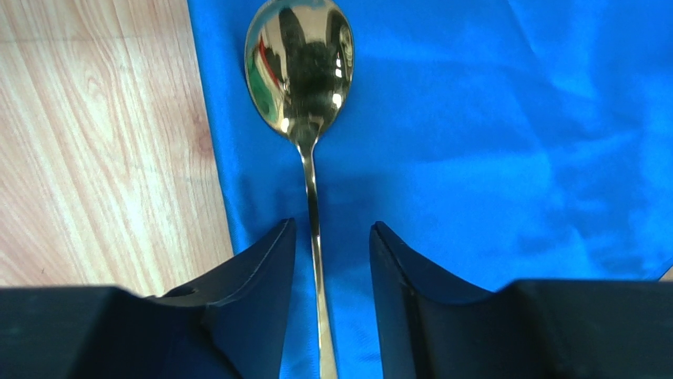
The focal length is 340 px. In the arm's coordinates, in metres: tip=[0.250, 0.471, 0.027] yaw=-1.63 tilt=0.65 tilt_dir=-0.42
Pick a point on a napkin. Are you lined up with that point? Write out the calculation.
Napkin: pixel (494, 148)
Going straight down, the gripper lands at: (327, 222)
Error right in the image ~ 0.083 m
Error up in the image ~ 0.030 m
Image right, in the arm's axes = (cos(yaw), sin(yaw)) = (cos(-1.63), sin(-1.63)) = (-0.059, -0.998)
Image up, in the arm's axes = (-sin(yaw), cos(yaw)) = (0.998, -0.059)
Move = error right * image right + error up * image up = 0.083 * (-0.059, -0.998) + 0.030 * (0.998, -0.059) = (0.025, -0.085) m
Goal = tip + move = (0.250, 0.471) + (0.025, -0.085) = (0.275, 0.386) m
Distance to move = sqrt(0.025**2 + (-0.085)**2) = 0.089 m
Lined up (within 0.02 m)? 0.089 >= 0.02, so no
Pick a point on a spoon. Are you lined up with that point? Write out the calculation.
Spoon: pixel (300, 35)
Going straight down, the gripper lands at: (327, 222)
Error right in the image ~ -0.012 m
Error up in the image ~ 0.076 m
Image right, in the arm's axes = (cos(yaw), sin(yaw)) = (cos(-1.63), sin(-1.63)) = (-0.059, -0.998)
Image up, in the arm's axes = (-sin(yaw), cos(yaw)) = (0.998, -0.059)
Move = error right * image right + error up * image up = -0.012 * (-0.059, -0.998) + 0.076 * (0.998, -0.059) = (0.077, 0.007) m
Goal = tip + move = (0.250, 0.471) + (0.077, 0.007) = (0.327, 0.478) m
Distance to move = sqrt(0.077**2 + 0.007**2) = 0.077 m
Lined up (within 0.02 m)? 0.077 >= 0.02, so no
